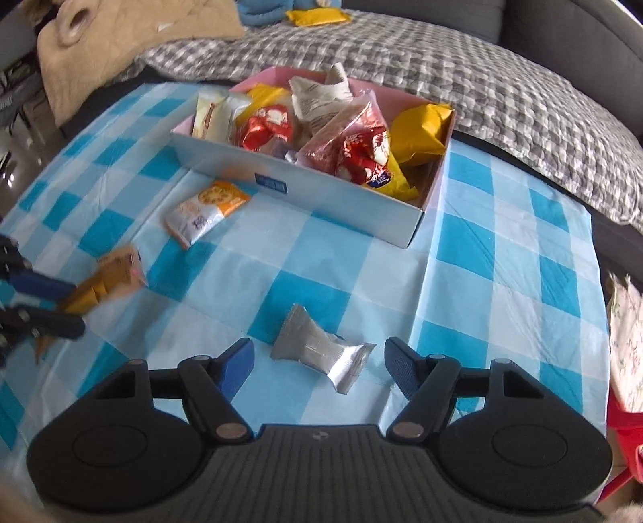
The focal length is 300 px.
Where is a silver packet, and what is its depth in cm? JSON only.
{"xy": [302, 342], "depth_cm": 17.6}
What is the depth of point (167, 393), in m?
0.078
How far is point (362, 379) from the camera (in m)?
0.181
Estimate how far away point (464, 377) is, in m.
0.080
